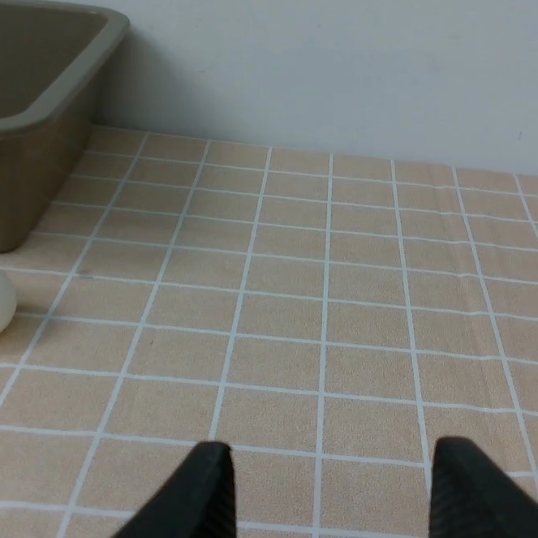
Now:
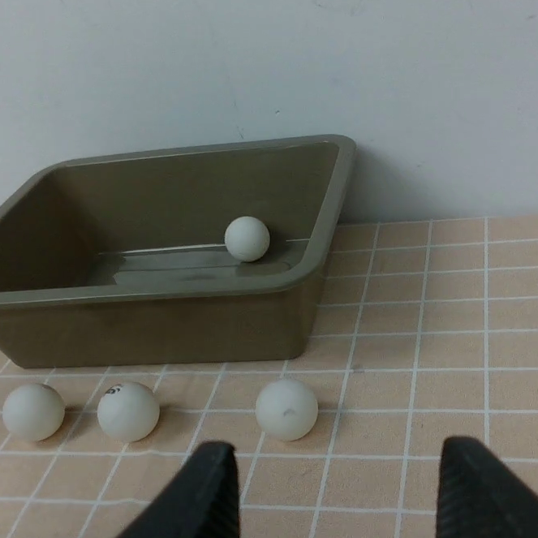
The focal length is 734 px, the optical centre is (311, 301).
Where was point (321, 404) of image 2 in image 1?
[24, 305]
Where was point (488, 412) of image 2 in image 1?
[235, 335]
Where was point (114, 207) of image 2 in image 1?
out of view
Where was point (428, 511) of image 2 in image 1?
[136, 438]
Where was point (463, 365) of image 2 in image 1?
[215, 284]
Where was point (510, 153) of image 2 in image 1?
[304, 76]
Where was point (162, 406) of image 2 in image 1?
out of view
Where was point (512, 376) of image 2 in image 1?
[268, 302]
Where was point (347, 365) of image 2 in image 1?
[73, 268]
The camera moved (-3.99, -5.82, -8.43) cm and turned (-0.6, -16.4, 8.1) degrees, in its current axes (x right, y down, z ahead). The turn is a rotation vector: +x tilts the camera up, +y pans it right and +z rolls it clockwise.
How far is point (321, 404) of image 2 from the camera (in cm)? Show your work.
Same point in image 1: (24, 305)
Lens distortion: small
With the camera's turn undone = (24, 305) rotated by (0.6, 16.4, -8.1) degrees = (249, 321)
Shift in y = 321 − 404 = -83 px
Pixels from centre = 321 − 301 = 20 px
Depth = (focal length × move down − pixels from centre × move ahead) / shift = (734 × (-5.82) − 20 × (-8.43)) / (-83) = (-4271.88 − (-168.6)) / (-83) = -4103.28 / (-83) = 49.4 cm
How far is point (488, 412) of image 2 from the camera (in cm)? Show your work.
Same point in image 1: (235, 335)
Lens distortion: small
With the camera's turn undone = (235, 335) rotated by (0.6, 16.4, -8.1) degrees = (451, 323)
Shift in y = 323 − 412 = -89 px
Pixels from centre = 323 − 301 = 22 px
Depth = (focal length × move down − pixels from centre × move ahead) / shift = (734 × (-5.82) − 22 × (-8.43)) / (-89) = (-4271.88 − (-185.46)) / (-89) = -4086.42 / (-89) = 45.9 cm
